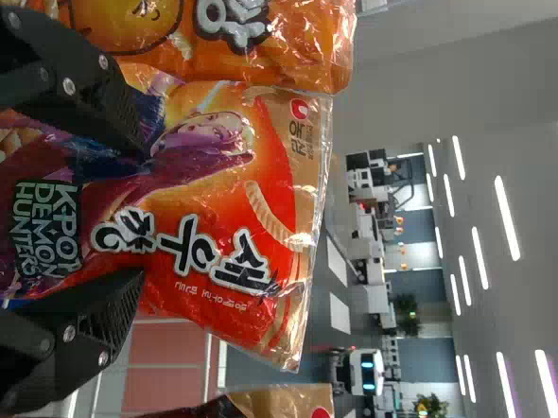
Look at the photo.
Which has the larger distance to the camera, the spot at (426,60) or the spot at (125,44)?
The spot at (426,60)

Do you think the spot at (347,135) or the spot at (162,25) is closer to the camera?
The spot at (162,25)

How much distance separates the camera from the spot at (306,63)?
Around 8.9 in

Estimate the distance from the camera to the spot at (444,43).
Around 60.6 in

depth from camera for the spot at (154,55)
Around 9.1 in

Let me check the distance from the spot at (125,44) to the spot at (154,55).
Around 0.7 in

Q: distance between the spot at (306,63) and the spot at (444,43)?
Around 62.9 in

